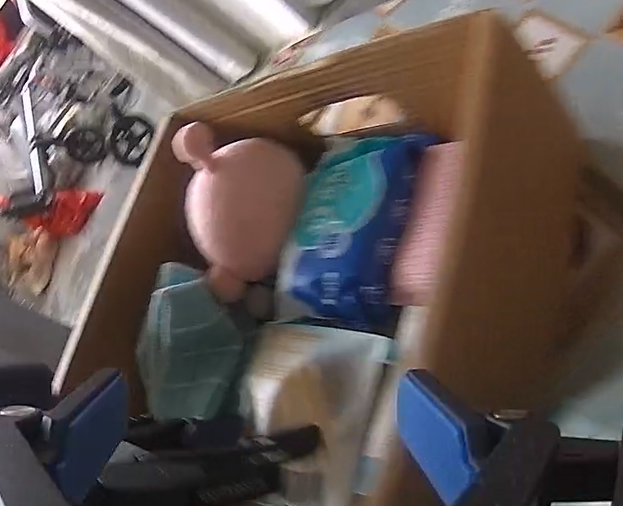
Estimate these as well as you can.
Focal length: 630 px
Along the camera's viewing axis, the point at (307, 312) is 40.3 centimeters out.
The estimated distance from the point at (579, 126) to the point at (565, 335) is 13.2 centimeters.
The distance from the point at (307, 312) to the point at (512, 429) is 31.4 centimeters.
